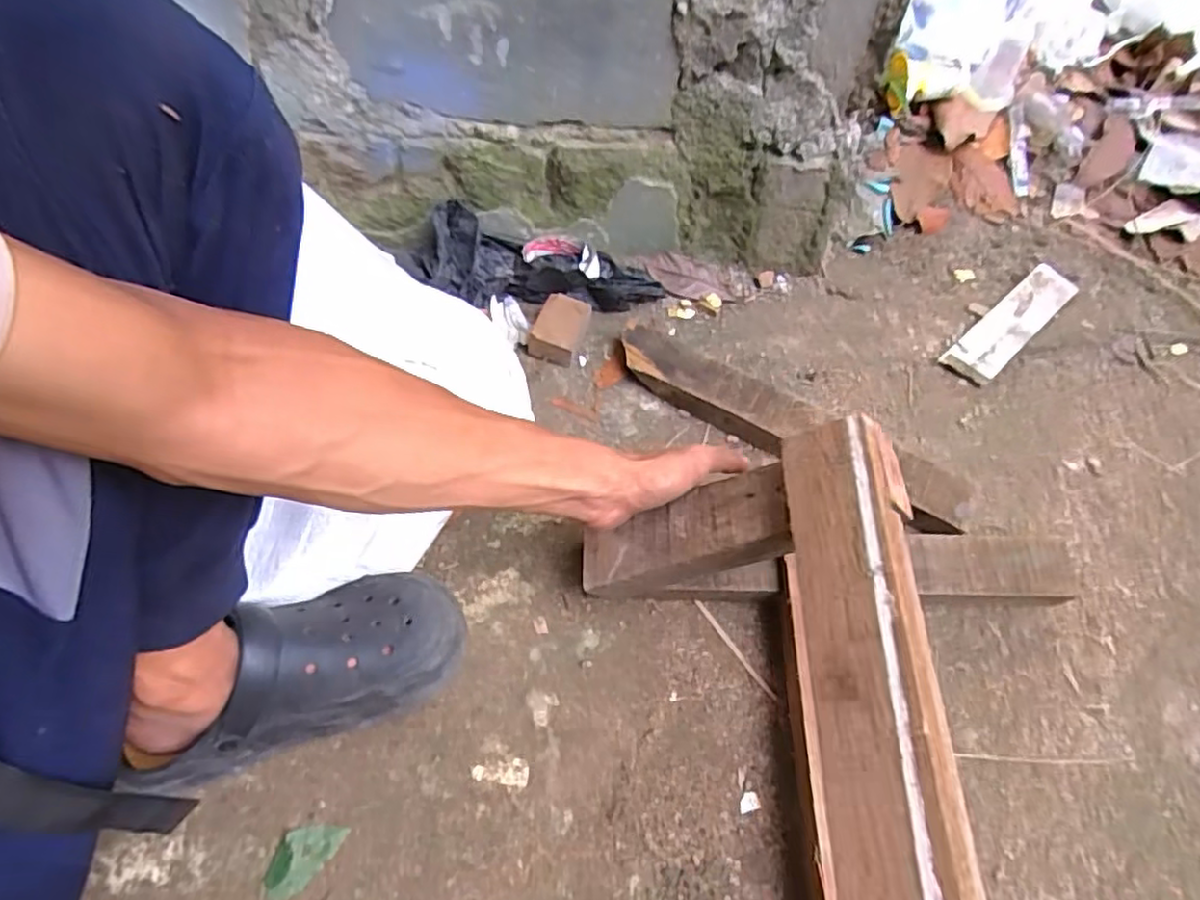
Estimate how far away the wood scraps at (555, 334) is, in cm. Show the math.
Edge pixels: (570, 297), (546, 361)
Real span ≈ 7.8 cm
Span in pixels = √((570 - 546)² + (361 - 297)²) = 68 px
Focal length ≈ 660 px
Depth = focal length · real span / span in pixels = 660 · 7.8 / 68 = 75.7 cm
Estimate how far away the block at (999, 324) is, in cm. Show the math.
Edge pixels: (959, 373), (1059, 273)
Real span ≈ 17.3 cm
Span in pixels = √((1059 - 959)² + (373 - 273)²) = 141 px
Depth = focal length · real span / span in pixels = 660 · 17.3 / 141 = 81.0 cm
